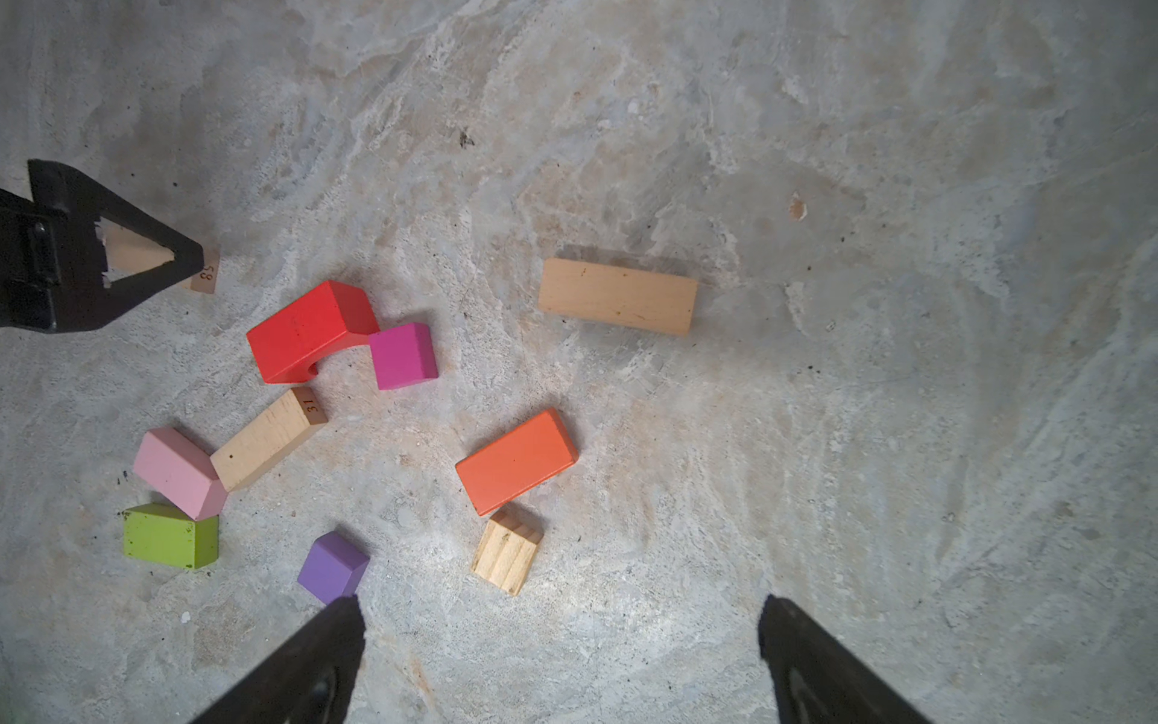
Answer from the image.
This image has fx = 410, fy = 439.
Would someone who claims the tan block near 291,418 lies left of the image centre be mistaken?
no
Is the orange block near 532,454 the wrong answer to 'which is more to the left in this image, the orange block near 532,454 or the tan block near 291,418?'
yes
